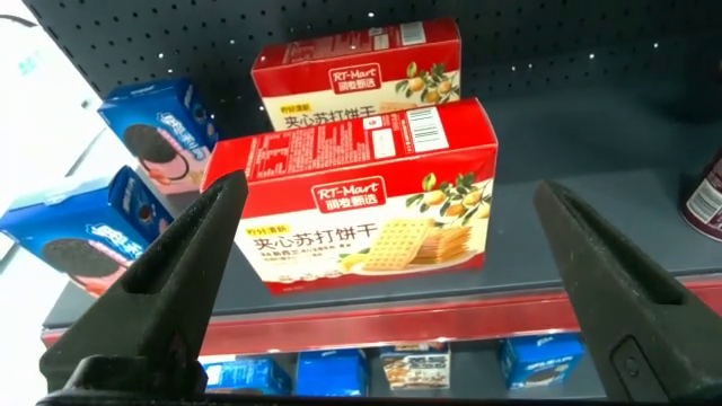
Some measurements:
How much distance separates the camera from pixel (482, 185)? (Unit: centimeters) Tell me briefly.

It's roughly 25.9 cm from the lens.

From where the camera is, is pixel (599, 169) the more distant one compared to pixel (373, 125)? Return a boolean.

true

camera to pixel (518, 80) distance pls
(Unit: centimeters) Tell me briefly.

49.7 cm or so.

Pixel (309, 167) from pixel (599, 169), distance? (Unit: centimeters) Tell me briefly.

About 33.7 cm.

hey which is further back, pixel (551, 157) or pixel (309, 167)
Tell me briefly.

Pixel (551, 157) is further.

